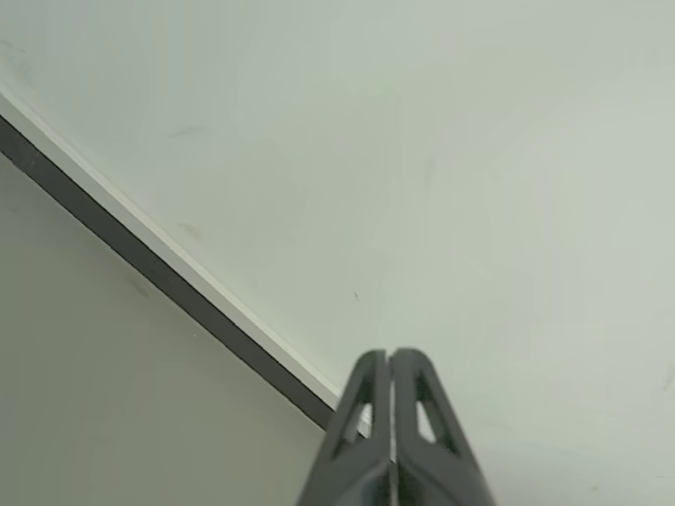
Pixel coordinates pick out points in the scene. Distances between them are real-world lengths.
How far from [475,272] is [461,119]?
0.181 metres

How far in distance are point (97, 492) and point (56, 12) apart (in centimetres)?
48.4

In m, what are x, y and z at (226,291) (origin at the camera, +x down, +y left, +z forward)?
(0.051, 0.141, 0.757)

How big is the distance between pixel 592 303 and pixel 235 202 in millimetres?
443

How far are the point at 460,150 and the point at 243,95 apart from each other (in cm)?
23.5

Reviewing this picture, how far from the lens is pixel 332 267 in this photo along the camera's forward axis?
2.345ft

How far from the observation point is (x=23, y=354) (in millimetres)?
588

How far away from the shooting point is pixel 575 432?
0.776 metres

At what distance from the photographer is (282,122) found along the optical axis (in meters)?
0.641

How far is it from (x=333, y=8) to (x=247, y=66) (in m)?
0.106

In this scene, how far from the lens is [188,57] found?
627mm

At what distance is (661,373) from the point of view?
2.322ft

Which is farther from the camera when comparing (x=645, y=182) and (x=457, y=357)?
(x=457, y=357)

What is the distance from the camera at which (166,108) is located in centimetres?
65.6

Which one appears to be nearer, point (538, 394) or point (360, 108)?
point (360, 108)

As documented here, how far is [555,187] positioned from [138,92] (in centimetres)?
45.9

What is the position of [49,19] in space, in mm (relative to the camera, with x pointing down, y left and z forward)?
(-237, 293, 632)

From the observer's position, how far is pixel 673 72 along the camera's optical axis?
551 millimetres

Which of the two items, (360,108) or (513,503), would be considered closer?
(360,108)

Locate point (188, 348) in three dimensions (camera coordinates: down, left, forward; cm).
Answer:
(12.5, 19.2, 75.5)

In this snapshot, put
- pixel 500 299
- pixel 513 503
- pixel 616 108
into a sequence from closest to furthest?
pixel 616 108
pixel 500 299
pixel 513 503

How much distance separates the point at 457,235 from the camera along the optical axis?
66.7 cm

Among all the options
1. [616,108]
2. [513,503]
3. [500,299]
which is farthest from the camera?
[513,503]
